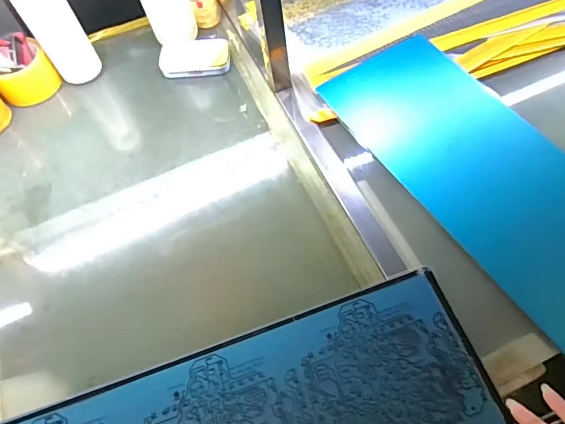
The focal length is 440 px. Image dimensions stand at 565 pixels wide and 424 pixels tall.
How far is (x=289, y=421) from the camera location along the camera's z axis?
446mm

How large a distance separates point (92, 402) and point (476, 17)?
2.571 ft

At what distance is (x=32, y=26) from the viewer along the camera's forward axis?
0.657 metres

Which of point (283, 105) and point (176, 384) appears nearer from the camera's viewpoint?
point (176, 384)

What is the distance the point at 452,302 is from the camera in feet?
1.621

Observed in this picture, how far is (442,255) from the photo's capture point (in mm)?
521

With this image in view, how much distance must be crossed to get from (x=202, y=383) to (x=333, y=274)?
7.41 inches

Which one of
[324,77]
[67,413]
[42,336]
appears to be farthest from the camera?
[324,77]

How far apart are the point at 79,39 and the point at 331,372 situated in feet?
2.043

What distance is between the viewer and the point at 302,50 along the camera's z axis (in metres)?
0.716

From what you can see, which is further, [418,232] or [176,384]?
[418,232]

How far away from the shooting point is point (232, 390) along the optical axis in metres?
0.467

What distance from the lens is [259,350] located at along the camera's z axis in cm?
48.6

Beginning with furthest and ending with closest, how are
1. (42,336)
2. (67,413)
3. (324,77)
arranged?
(324,77), (42,336), (67,413)

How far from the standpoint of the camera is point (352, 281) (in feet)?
1.694

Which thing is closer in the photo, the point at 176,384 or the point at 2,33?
the point at 176,384

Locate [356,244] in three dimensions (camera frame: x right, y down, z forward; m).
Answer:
(0.093, 0.040, 0.541)

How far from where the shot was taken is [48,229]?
597 millimetres

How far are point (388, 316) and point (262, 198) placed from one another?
0.222 meters

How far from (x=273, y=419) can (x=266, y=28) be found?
0.475 metres

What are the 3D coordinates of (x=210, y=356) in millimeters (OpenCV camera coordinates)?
(-79, 159, 487)

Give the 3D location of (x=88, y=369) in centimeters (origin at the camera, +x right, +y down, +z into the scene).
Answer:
(-21.7, 17.7, 50.5)

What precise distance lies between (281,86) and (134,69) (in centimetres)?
25.8
